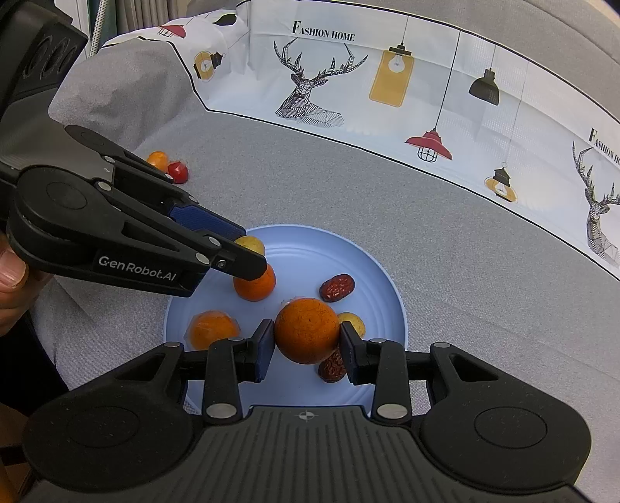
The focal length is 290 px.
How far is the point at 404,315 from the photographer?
0.743ft

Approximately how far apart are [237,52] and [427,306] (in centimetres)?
59.8

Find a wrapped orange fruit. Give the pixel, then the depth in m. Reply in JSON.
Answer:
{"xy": [211, 330], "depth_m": 0.203}

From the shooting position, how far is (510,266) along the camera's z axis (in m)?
0.30

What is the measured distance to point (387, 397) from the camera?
0.210 ft

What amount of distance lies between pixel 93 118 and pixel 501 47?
67.6 centimetres

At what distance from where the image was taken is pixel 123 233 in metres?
0.09

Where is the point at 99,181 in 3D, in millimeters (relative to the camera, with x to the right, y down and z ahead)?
(-94, -36, 103)

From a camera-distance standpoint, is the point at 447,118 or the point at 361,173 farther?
the point at 447,118

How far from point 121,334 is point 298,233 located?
0.657 feet

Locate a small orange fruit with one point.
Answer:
[255, 285]

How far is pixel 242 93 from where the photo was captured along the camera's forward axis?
50.6cm

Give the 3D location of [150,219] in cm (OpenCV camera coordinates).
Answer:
(-6.8, -1.7, 11.0)

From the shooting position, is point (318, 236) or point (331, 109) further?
point (331, 109)

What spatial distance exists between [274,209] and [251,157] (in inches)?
4.55

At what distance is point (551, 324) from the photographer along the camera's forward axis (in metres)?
0.25

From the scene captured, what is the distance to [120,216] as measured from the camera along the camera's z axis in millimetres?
91

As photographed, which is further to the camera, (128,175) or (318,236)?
(318,236)

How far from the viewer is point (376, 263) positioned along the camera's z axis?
0.846ft
